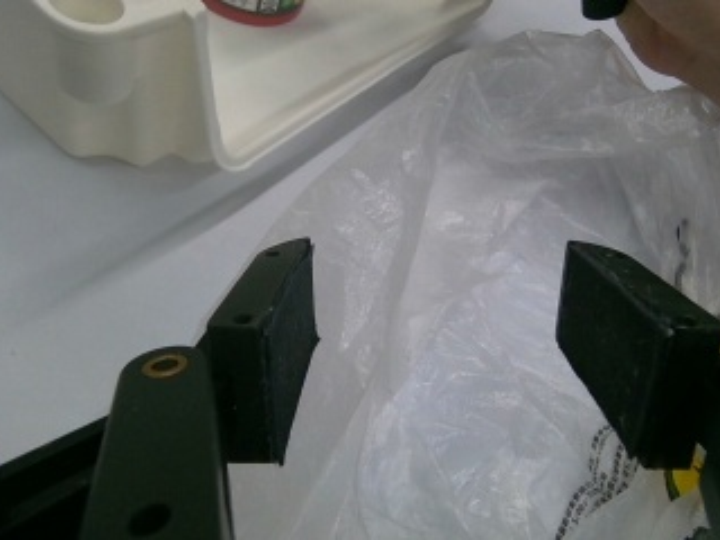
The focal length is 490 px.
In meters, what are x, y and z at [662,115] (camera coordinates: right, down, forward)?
(0.162, -0.083, 0.251)

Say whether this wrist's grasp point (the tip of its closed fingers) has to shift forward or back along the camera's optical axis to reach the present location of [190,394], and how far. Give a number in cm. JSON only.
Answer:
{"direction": "back", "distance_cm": 4.7}

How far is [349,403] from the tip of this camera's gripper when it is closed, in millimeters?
87

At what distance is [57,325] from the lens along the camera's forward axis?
0.160m

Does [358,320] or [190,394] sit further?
[358,320]

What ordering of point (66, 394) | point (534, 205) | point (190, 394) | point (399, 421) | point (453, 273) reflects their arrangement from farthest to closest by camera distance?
point (534, 205), point (453, 273), point (399, 421), point (66, 394), point (190, 394)

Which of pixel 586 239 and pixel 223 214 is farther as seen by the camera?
pixel 586 239

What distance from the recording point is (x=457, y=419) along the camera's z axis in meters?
0.190

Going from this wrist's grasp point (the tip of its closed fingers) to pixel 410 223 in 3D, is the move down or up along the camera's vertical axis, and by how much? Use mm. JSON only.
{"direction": "up", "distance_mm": 23}

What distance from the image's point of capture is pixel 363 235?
214 millimetres

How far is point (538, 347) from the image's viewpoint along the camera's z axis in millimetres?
221

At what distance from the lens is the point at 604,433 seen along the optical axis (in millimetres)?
212

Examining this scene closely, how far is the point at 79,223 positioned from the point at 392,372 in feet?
0.411

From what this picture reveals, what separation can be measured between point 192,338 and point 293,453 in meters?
0.053

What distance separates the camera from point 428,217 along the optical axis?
0.232 m

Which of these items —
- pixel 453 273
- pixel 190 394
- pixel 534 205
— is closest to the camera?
pixel 190 394

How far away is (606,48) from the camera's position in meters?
0.240

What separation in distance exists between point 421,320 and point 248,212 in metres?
0.084

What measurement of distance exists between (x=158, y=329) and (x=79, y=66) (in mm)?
84

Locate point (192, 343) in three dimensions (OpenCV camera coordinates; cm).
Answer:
(-5.7, 2.5, 17.2)

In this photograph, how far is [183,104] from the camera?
0.524 ft

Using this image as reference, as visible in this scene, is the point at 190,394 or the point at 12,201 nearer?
the point at 190,394

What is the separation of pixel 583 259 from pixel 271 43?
0.208 m

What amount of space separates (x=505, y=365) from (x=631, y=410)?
13.1 cm

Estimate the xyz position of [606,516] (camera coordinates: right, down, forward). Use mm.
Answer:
(97, 97, 186)

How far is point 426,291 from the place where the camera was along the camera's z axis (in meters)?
0.214

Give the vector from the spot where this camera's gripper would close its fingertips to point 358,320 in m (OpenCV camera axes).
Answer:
(-0.017, 0.018, 0.087)
